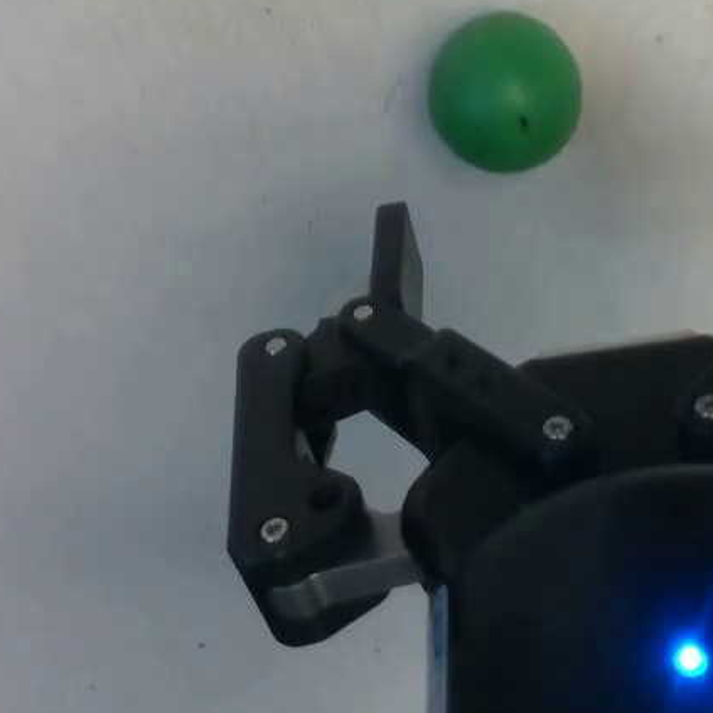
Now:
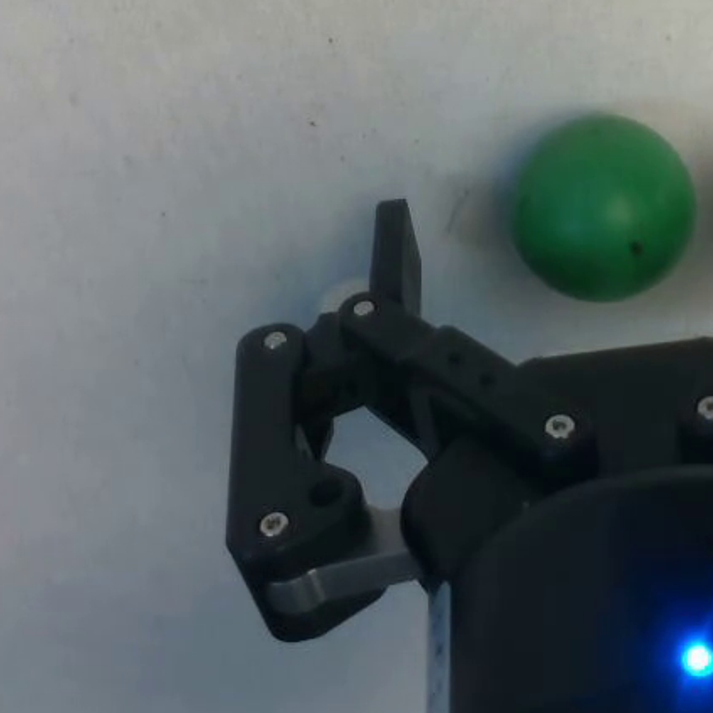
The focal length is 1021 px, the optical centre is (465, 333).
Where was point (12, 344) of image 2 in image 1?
[12, 195]
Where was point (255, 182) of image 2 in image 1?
[219, 60]
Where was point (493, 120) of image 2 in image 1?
[420, 14]
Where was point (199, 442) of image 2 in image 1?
[170, 295]
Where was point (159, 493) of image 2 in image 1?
[135, 340]
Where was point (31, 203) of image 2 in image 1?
[30, 68]
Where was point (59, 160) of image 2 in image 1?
[55, 32]
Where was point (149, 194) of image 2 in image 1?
[129, 66]
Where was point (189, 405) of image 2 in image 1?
[162, 260]
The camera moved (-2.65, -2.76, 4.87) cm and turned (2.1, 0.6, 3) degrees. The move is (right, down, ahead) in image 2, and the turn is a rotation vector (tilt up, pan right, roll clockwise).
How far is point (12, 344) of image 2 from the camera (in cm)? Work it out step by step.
Match in image 1: (12, 195)
Lens distortion: small
Without the rotation = (12, 195) rotated by (-2.1, -0.6, -3) degrees = (-5, 257)
Parallax in y = 257 - 344 = -87 px
Pixels from centre = 257 - 333 = -76 px
Depth = (focal length · move down - pixels from centre · move ahead) / parallax = (1021 · (-2.76) - (-76) · 4.87) / (-87) = (-2817.96 - (-370.12)) / (-87) = -2447.84 / (-87) = 28.1 cm
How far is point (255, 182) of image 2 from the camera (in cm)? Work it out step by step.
Match in image 1: (219, 60)
Lens distortion: small
Without the rotation = (219, 60) rotated by (-2.1, -0.6, -3) degrees = (197, 112)
Parallax in y = 112 - 182 = -70 px
Pixels from centre = 112 - 333 = -221 px
Depth = (focal length · move down - pixels from centre · move ahead) / parallax = (1021 · (-2.76) - (-221) · 4.87) / (-70) = (-2817.96 - (-1076.27)) / (-70) = -1741.69 / (-70) = 24.9 cm
